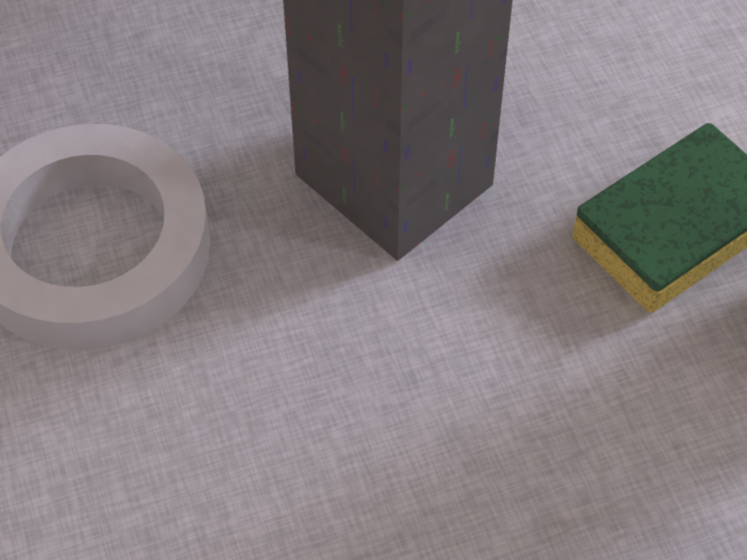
depth at the sponge near (669, 217) = 28.2 inches
true distance the sponge near (669, 217) to the point at (531, 367) = 3.8 inches
measured depth of the point at (531, 367) = 27.6 inches
the point at (464, 175) distance from the point at (174, 313) = 5.9 inches
the point at (424, 184) depth estimate = 27.5 inches
dist the point at (176, 237) to the point at (387, 224) = 3.9 inches
Euclidean the point at (424, 184)–the point at (15, 176) = 7.7 inches
sensor-to-point at (176, 237) distance = 28.0 inches
